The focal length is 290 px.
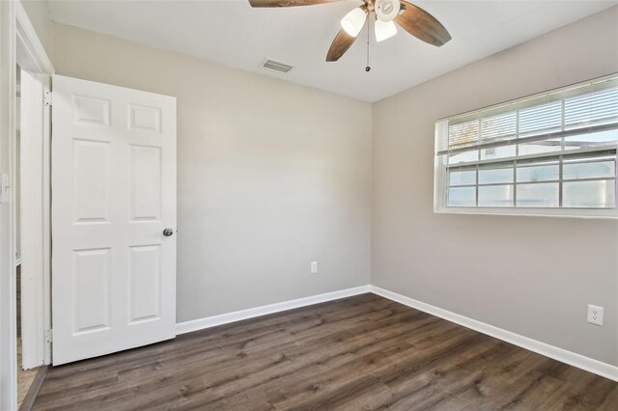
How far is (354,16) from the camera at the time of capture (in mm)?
1641

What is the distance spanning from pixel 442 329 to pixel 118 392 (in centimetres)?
260

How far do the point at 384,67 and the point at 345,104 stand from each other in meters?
0.83

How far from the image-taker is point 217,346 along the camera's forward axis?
2344 millimetres

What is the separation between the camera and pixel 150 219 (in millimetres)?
2320

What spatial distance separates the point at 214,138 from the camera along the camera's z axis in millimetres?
2721

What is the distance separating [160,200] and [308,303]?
1.92 meters

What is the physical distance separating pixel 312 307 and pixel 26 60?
3.07 metres

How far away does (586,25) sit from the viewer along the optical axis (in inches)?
80.6

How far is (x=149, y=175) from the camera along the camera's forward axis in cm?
230

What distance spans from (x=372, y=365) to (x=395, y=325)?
76 cm

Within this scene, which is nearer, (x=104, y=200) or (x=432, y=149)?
(x=104, y=200)

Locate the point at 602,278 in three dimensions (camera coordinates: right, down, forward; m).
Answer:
(2.04, 0.51, 2.00)

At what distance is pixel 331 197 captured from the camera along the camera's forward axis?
3.47 m

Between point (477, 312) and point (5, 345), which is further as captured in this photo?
point (477, 312)

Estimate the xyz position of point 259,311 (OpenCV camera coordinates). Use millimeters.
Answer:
(-515, 1094, 2973)

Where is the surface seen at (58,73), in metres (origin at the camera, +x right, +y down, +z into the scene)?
(-1.87, -0.98, 2.14)

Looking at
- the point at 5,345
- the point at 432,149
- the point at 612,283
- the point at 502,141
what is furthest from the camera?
the point at 432,149

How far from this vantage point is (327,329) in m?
2.67

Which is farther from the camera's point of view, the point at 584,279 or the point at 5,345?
the point at 584,279

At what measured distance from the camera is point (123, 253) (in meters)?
2.21

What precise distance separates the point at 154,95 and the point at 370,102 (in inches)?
100

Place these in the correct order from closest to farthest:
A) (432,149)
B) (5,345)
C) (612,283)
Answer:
(5,345) → (612,283) → (432,149)
